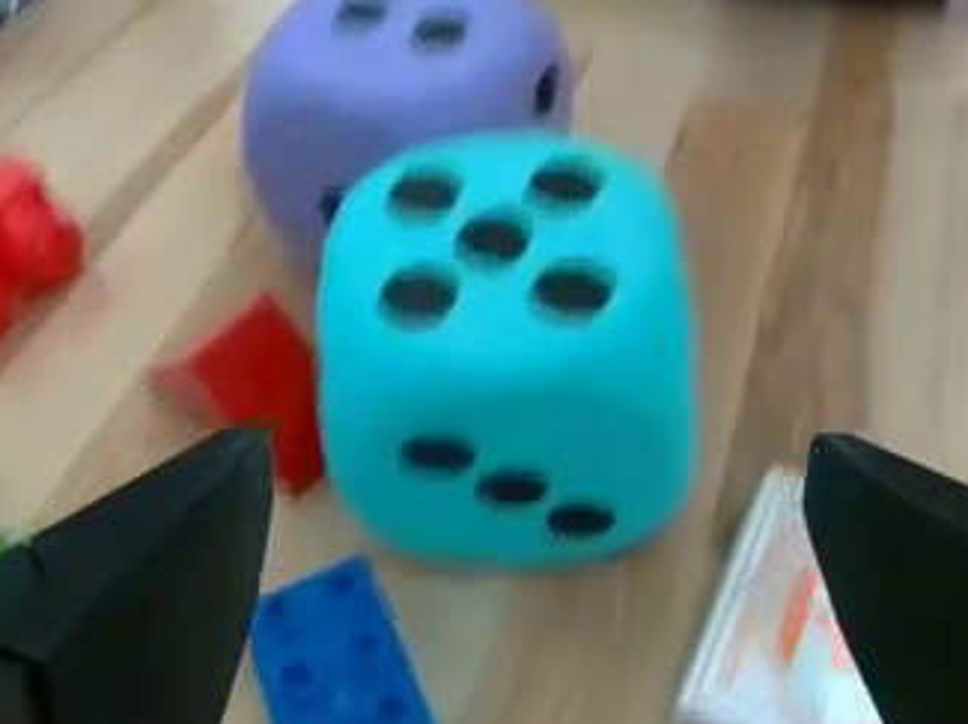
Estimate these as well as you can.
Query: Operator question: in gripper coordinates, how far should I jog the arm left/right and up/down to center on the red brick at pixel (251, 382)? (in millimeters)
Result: Left: 64 mm, then down: 58 mm.
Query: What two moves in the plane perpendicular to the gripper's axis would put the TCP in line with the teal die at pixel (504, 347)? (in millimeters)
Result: Right: 1 mm, then down: 22 mm.
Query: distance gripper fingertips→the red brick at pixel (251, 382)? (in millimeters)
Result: About 168 mm.
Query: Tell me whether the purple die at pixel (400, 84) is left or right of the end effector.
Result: Left.
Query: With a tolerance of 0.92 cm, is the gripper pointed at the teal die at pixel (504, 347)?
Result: No.
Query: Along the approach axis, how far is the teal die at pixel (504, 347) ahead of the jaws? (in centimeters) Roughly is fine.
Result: About 8 cm.
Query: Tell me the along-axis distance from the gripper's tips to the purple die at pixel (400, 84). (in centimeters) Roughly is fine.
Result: About 17 cm.
